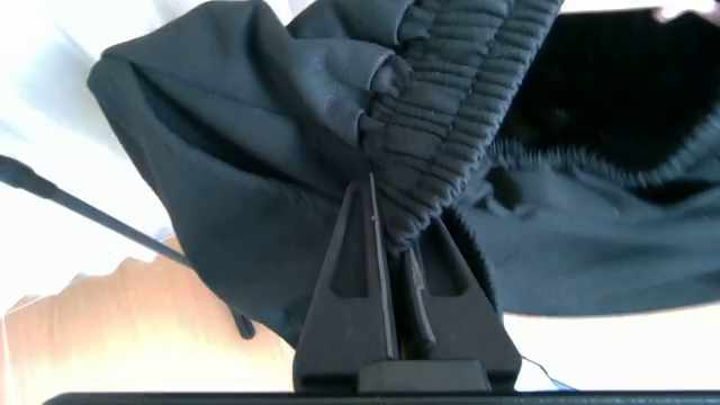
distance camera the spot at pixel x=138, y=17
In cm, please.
around 66 centimetres
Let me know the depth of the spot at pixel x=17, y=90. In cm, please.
around 65 centimetres
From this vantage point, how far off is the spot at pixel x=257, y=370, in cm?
around 113 centimetres
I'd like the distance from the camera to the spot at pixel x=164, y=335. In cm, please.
around 119 centimetres
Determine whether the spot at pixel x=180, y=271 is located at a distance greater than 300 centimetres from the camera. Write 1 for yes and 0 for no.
0
